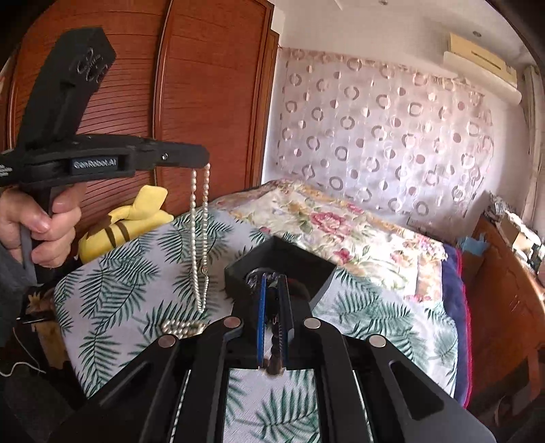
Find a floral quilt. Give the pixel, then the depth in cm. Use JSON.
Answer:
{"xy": [334, 222], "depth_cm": 120.0}

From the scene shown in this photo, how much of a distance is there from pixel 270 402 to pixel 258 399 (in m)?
0.014

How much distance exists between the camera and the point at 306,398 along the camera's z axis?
0.615 ft

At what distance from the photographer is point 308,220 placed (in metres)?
1.159

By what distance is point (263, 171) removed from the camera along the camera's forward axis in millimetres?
2501

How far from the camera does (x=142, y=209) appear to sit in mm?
619

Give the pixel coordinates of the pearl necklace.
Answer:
[199, 239]

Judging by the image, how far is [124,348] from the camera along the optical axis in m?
0.203

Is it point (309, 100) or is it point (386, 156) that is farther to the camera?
point (309, 100)

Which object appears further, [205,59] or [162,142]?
[205,59]

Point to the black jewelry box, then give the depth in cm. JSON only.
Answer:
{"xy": [283, 262], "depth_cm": 37.7}

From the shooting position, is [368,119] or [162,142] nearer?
[162,142]

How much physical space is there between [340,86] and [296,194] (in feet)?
4.226

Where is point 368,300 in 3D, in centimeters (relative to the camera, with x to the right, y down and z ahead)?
(17.3, 12.6, 33.1)

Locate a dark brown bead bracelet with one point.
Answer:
(273, 354)

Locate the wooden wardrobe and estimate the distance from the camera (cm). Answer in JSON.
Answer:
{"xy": [204, 95], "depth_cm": 88.7}

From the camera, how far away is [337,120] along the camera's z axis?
1.799 metres

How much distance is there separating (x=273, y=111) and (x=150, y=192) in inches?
77.90

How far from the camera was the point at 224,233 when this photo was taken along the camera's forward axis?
472mm

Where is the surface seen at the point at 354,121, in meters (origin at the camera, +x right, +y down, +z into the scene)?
(0.797, -1.042, 1.719)

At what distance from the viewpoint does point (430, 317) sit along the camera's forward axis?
289 millimetres

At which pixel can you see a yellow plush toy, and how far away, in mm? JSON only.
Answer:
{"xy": [126, 225], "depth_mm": 597}

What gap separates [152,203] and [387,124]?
1.957 m
